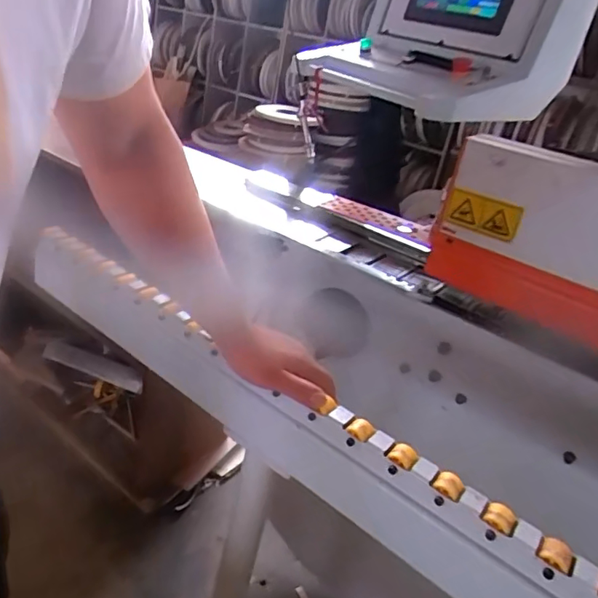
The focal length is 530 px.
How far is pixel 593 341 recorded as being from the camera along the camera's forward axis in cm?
76.2

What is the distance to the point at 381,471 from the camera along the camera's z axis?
0.564 meters

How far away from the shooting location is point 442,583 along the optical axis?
0.541m

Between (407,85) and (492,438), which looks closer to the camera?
(492,438)

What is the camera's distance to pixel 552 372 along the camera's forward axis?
31.93 inches

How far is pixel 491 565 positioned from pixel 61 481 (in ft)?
3.912

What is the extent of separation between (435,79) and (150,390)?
1064 mm

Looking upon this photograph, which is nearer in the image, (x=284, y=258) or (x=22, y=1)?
(x=22, y=1)

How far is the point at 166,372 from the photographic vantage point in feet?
2.366

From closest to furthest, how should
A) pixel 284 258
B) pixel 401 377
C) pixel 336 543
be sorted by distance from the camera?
pixel 401 377 < pixel 284 258 < pixel 336 543

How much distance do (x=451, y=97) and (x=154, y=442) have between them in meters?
1.154

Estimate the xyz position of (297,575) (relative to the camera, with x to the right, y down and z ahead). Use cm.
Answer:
(-0.8, 64.9, 130.6)

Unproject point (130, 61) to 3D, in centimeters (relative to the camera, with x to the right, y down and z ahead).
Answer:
(-12.8, -18.1, 38.7)

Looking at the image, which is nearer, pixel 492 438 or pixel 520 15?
pixel 492 438

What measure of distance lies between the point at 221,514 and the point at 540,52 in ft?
4.314

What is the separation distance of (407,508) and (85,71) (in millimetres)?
486

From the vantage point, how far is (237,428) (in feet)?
2.146

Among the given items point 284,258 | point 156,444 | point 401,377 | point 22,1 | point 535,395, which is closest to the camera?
point 22,1

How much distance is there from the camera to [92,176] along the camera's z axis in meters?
0.468

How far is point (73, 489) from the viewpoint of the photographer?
1.380m

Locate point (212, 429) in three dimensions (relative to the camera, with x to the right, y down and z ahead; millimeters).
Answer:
(-247, 366, 1511)

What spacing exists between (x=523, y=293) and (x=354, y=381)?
32.7 cm

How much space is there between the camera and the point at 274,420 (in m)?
0.623
